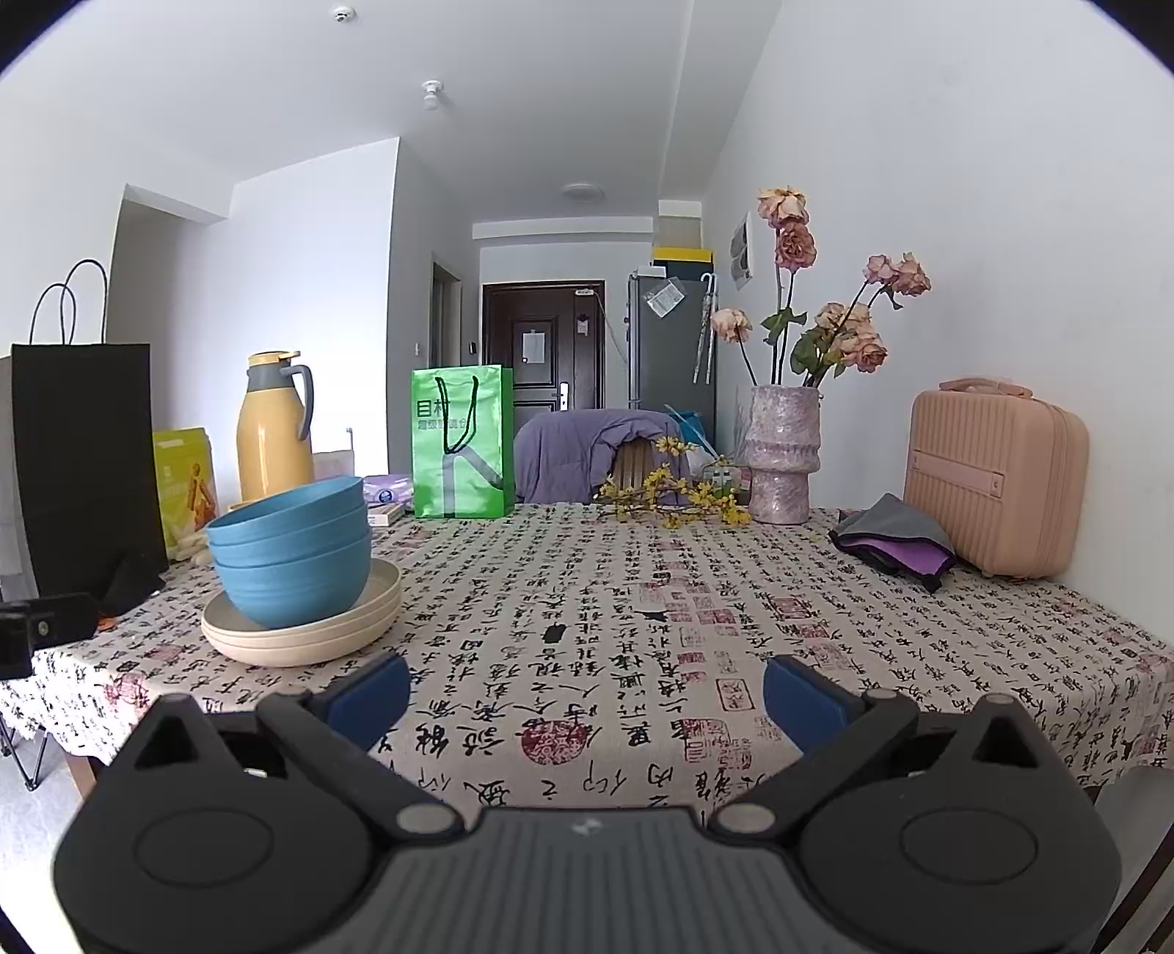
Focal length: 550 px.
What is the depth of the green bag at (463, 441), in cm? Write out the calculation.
Physical size ≈ 18.9 cm
Opposite edges: (412, 442), (512, 441)
Size in the image = √((512 − 412)² + (442 − 441)²) = 100 px
Distance = focal length × physical size / size in the image = 550 × 18.9 / 100 = 104.0 cm
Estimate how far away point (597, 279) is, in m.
5.00
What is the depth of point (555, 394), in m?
5.39
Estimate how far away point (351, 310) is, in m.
2.99
